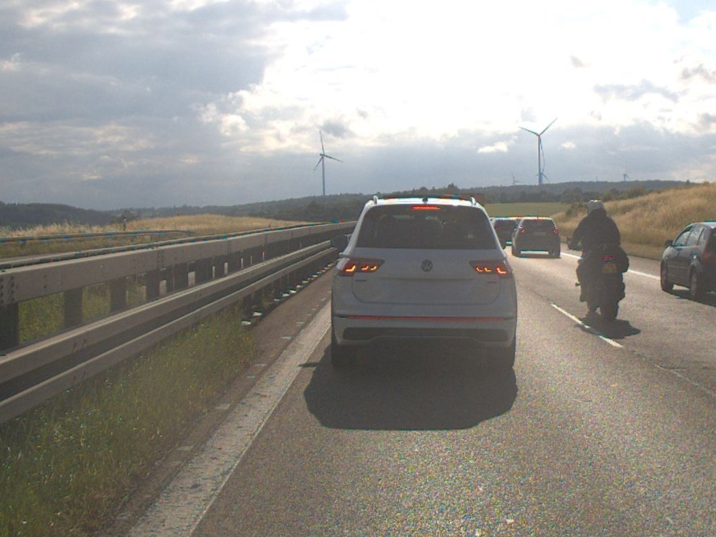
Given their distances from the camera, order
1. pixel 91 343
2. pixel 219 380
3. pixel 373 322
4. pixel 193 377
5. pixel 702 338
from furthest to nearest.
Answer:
1. pixel 702 338
2. pixel 373 322
3. pixel 219 380
4. pixel 193 377
5. pixel 91 343

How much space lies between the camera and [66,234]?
54.1 meters

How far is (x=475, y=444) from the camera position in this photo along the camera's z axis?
291 inches

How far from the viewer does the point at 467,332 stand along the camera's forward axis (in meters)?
10.0

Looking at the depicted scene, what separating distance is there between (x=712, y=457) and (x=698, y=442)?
1.20 ft

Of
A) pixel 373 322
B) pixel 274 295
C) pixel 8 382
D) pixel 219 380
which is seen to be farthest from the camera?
pixel 274 295

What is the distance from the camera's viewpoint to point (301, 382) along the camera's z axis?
10.1 m

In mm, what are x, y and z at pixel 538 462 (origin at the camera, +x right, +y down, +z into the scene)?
(1122, 1150, 6864)

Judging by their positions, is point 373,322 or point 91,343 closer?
point 91,343

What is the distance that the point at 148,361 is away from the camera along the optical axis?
29.1 ft

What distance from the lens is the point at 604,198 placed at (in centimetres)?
1588

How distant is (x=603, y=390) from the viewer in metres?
9.76

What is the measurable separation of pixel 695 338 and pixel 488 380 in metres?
4.72

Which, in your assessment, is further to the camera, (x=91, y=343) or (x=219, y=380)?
(x=219, y=380)

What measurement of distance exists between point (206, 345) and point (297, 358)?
7.17ft

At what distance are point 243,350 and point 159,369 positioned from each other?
2761 millimetres

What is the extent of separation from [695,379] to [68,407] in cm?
590

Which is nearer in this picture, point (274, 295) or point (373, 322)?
point (373, 322)

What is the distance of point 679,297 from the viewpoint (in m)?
20.5

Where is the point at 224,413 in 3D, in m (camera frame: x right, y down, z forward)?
(-1.01, 1.05, 8.56)

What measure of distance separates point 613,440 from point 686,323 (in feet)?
28.7

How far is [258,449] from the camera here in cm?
724

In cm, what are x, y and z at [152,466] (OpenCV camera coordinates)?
(-123, 113, 679)
